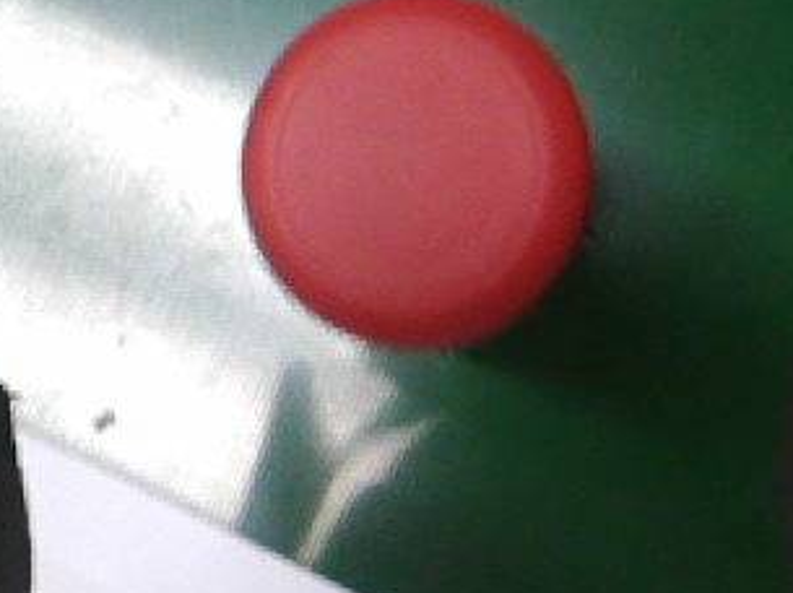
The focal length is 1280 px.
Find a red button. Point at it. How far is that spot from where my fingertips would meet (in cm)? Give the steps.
Where the fingertips would meet: pixel (422, 469), depth ≈ 11.7 cm
Red button: pixel (417, 136), depth ≈ 13.0 cm
Forward = object depth - fingertip depth = 13.0 - 11.7 = 1.3 cm
Right of the fingertips ≈ 0.0 cm
Down from the fingertips ≈ -3.0 cm
Distance = √(forward² + right² + down²) = √(1.3² + 0.0² + (-3.0)²) = 3.3 cm
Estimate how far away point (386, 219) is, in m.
0.129
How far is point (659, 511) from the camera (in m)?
0.199
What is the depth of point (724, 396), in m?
0.201
